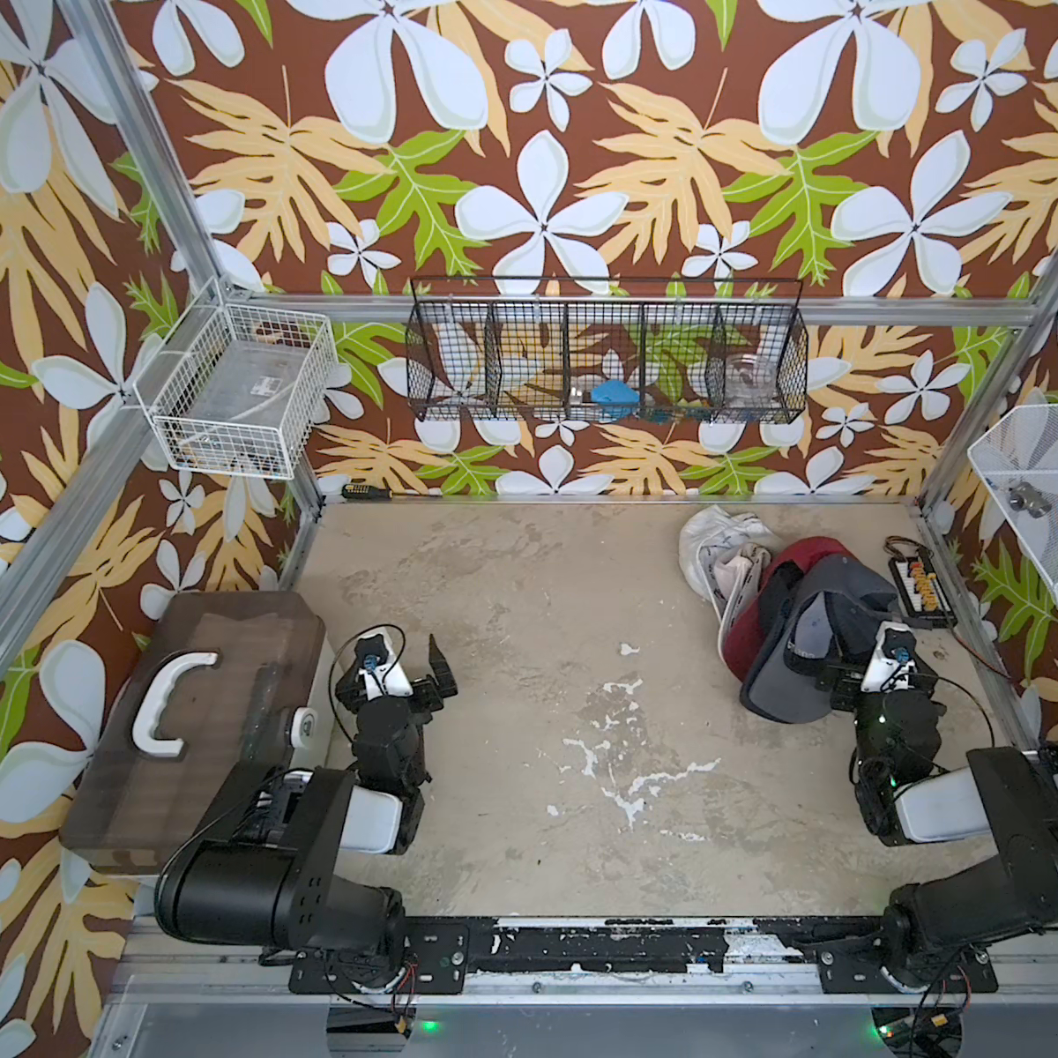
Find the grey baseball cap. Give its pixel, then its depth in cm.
(825, 615), 99.0 cm
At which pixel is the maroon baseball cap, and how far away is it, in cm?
(780, 574), 91.2 cm
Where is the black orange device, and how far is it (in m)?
(923, 601), 1.069 m
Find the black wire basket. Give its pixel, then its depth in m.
(569, 348), 0.989 m
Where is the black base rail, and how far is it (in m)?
(848, 955), 0.755 m
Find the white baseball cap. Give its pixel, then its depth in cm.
(724, 555), 103.4 cm
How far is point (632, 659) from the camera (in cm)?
101.7
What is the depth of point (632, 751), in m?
0.921
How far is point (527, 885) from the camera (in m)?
0.813
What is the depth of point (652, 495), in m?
1.276
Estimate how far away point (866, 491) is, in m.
1.274
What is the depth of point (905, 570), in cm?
111.1
